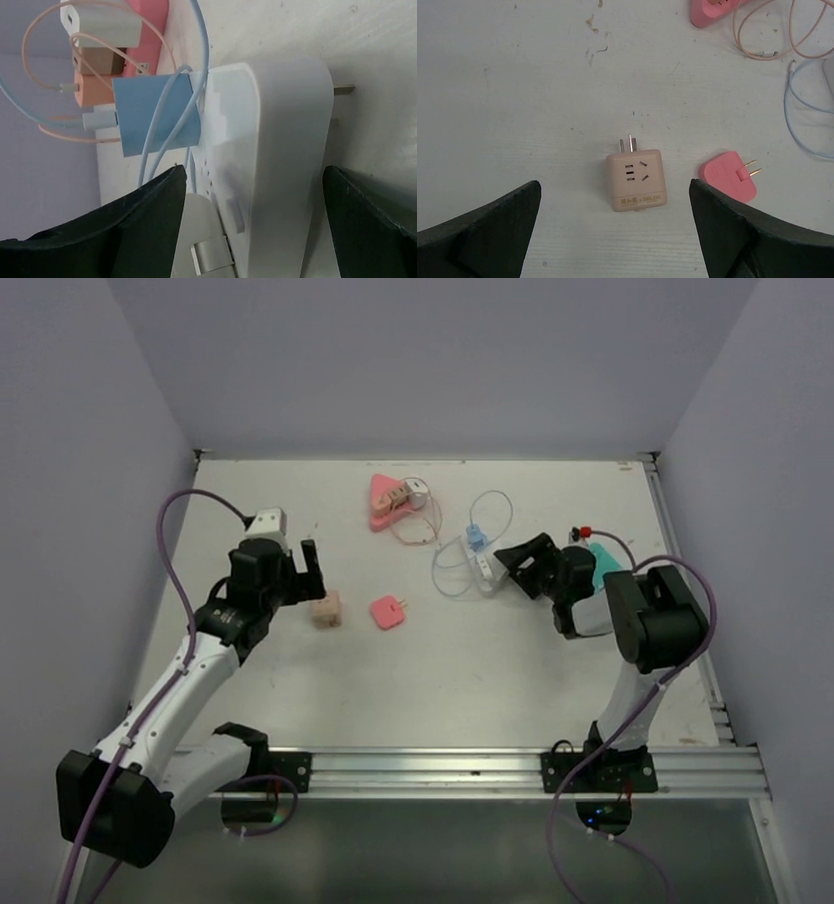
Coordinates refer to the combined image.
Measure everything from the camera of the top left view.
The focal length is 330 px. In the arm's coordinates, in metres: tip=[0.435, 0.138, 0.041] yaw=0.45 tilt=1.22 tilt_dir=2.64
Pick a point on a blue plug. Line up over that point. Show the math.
Blue plug: pixel (135, 112)
Spot straight below the gripper: (254, 174)
Offset right in the image ≈ -0.055 m
Offset up in the image ≈ 0.029 m
Image right, in the arm's axes = (cos(yaw), sin(yaw)) = (cos(0.45), sin(0.45)) = (0.900, 0.435)
Image up, in the arm's axes = (-sin(yaw), cos(yaw)) = (-0.435, 0.900)
Move = offset right × image right + offset up × image up = -0.055 × (0.900, 0.435) + 0.029 × (-0.435, 0.900) = (-0.062, 0.002) m
Goal = tip + move = (0.435, 0.138) + (-0.062, 0.002) = (0.373, 0.140) m
Distance to move = √((-0.062)² + 0.002²) = 0.062 m
Lined up to begin with (within 0.02 m)? 0.062 ≥ 0.02, so no
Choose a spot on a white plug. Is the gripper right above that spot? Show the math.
White plug: pixel (96, 17)
Spot straight below the gripper: (254, 174)
Offset right in the image ≈ -0.185 m
Offset up in the image ≈ 0.117 m
Image right, in the arm's axes = (cos(yaw), sin(yaw)) = (cos(0.45), sin(0.45)) = (0.900, 0.435)
Image up, in the arm's axes = (-sin(yaw), cos(yaw)) = (-0.435, 0.900)
Move = offset right × image right + offset up × image up = -0.185 × (0.900, 0.435) + 0.117 × (-0.435, 0.900) = (-0.217, 0.025) m
Goal = tip + move = (0.435, 0.138) + (-0.217, 0.025) = (0.218, 0.163) m
Distance to move = √((-0.217)² + 0.025²) = 0.218 m
Lined up (within 0.02 m)? 0.218 ≥ 0.02, so no
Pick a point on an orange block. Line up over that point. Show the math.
Orange block: pixel (90, 83)
Spot straight below the gripper: (254, 174)
Offset right in the image ≈ -0.258 m
Offset up in the image ≈ 0.070 m
Image right, in the arm's axes = (cos(yaw), sin(yaw)) = (cos(0.45), sin(0.45)) = (0.900, 0.435)
Image up, in the arm's axes = (-sin(yaw), cos(yaw)) = (-0.435, 0.900)
Move = offset right × image right + offset up × image up = -0.258 × (0.900, 0.435) + 0.070 × (-0.435, 0.900) = (-0.263, -0.049) m
Goal = tip + move = (0.435, 0.138) + (-0.263, -0.049) = (0.172, 0.089) m
Distance to move = √((-0.263)² + (-0.049)²) = 0.268 m
Lined up to begin with (within 0.02 m)? 0.268 ≥ 0.02, so no
